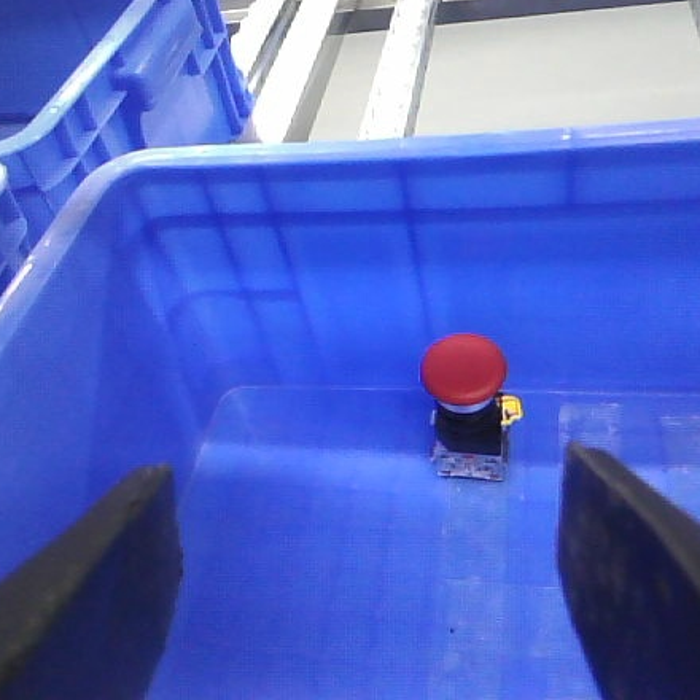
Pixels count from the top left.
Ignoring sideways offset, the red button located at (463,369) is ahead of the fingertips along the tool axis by 20.5 cm.
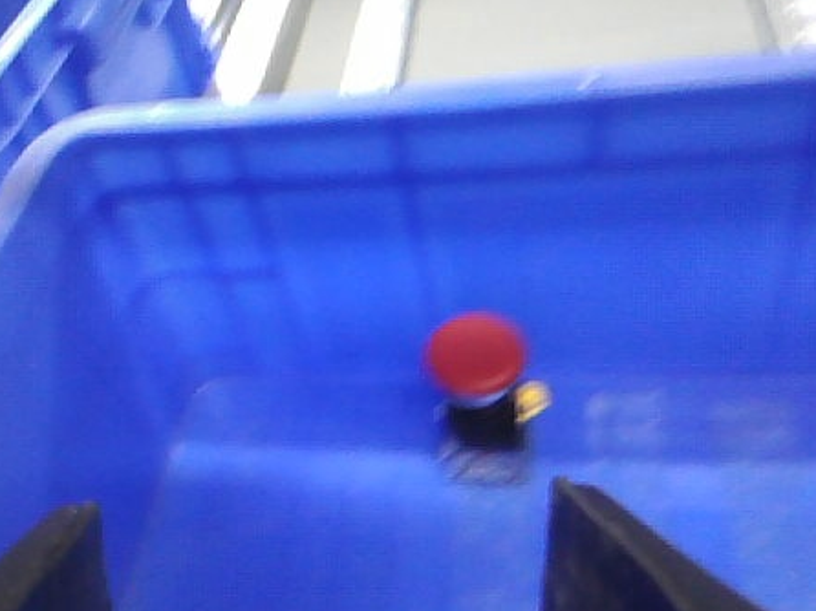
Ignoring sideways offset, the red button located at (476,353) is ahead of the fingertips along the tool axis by 20.7 cm.
